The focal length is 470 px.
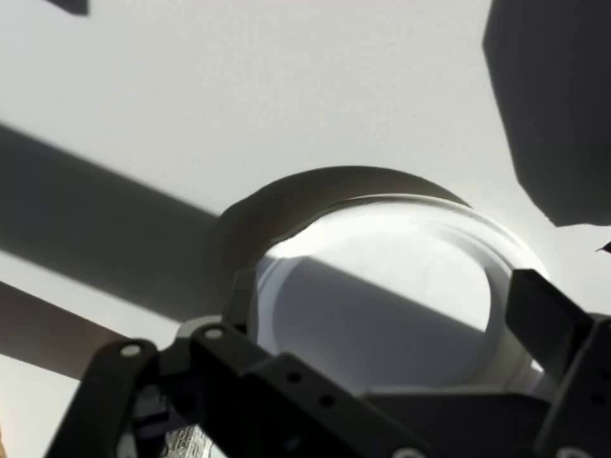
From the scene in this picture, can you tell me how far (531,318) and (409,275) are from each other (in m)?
0.178

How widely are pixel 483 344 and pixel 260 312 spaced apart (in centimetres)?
16.7

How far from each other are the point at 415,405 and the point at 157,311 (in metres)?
0.303

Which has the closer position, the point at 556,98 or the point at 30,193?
the point at 556,98

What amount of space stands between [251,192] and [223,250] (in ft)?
0.166

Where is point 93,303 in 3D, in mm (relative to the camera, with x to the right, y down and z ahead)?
(-167, 59, 364)

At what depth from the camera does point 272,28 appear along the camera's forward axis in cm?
25.8

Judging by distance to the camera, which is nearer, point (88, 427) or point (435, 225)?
point (88, 427)

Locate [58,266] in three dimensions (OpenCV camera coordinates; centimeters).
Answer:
(-18.8, 2.9, 35.1)

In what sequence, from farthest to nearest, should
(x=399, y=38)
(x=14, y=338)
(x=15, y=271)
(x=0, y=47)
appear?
(x=14, y=338) > (x=15, y=271) > (x=0, y=47) > (x=399, y=38)

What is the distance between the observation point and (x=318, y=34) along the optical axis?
25.7 cm

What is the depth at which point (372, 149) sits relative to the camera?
0.285 metres

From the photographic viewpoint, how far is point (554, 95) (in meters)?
0.261

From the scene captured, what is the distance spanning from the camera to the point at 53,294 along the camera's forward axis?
364 millimetres

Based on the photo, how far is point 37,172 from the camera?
0.315 meters

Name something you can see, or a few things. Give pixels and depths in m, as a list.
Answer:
- white plate [363,331]: 0.352 m

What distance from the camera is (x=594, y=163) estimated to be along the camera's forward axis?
0.276 metres

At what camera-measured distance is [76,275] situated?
35.3 centimetres
